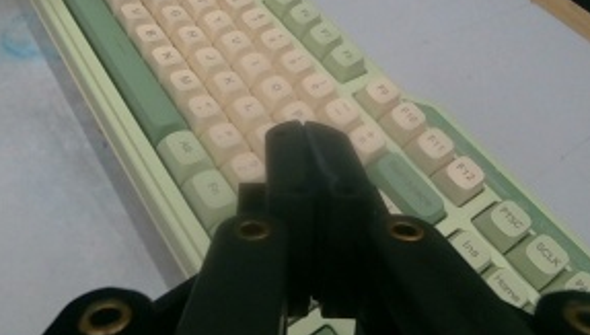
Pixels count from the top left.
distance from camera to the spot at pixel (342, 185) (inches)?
The spot at pixel (342, 185) sits about 3.4in away.
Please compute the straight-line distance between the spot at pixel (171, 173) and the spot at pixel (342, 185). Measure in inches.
~4.7in
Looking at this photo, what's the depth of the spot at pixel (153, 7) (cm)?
24.0cm, roughly.
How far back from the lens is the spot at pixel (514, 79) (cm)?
The spot at pixel (514, 79) sits about 33.1cm away.
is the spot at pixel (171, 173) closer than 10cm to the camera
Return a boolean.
false
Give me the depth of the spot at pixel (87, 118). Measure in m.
It's roughly 0.220m from the lens.
